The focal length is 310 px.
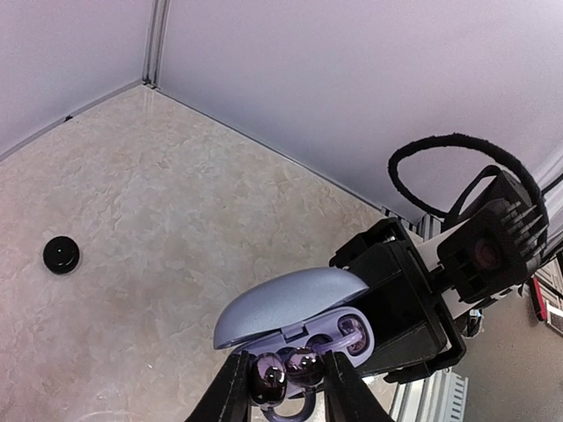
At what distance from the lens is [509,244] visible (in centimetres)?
9.7

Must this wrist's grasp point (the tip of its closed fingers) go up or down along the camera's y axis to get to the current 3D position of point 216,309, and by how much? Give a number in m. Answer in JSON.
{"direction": "down", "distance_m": 0.067}

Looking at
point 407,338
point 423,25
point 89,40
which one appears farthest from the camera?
point 89,40

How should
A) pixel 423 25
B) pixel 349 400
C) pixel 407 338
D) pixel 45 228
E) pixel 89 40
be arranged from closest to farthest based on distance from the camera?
1. pixel 349 400
2. pixel 407 338
3. pixel 45 228
4. pixel 423 25
5. pixel 89 40

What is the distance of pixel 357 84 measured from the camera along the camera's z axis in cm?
53.1

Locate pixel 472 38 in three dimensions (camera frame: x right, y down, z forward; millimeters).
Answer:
(315, -287, 392)

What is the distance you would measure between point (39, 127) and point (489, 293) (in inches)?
27.01

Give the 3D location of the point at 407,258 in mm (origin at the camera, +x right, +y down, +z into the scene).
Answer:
(70, 26, 163)

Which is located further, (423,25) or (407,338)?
(423,25)

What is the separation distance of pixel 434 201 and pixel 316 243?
0.302m

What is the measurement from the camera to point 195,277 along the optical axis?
37.4cm

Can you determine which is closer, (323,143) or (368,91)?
(368,91)

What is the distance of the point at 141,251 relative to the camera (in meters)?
0.371

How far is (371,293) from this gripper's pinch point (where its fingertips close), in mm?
76

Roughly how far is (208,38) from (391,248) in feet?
2.038

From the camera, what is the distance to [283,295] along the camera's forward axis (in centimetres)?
10.3

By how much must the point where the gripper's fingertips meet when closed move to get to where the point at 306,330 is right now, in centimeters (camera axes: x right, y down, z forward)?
(0.8, -0.4, 2.2)

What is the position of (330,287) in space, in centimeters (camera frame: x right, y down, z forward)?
(1.7, 2.7, 10.5)

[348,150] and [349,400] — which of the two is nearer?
[349,400]

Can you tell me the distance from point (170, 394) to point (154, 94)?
0.592 meters

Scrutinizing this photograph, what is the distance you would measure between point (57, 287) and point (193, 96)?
1.783 feet

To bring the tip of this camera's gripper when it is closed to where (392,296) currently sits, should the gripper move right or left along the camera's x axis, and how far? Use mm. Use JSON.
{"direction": "right", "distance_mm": 56}

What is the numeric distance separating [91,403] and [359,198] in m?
0.580

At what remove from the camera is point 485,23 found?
36.7cm

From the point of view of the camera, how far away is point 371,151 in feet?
1.963

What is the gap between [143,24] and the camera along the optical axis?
22.19 inches

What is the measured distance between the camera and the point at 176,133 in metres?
0.548
